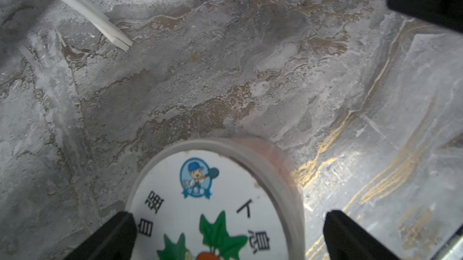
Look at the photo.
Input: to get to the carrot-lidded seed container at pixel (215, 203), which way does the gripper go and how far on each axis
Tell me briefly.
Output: Should be 0.006 m to the left, 0.019 m up and 0.005 m back.
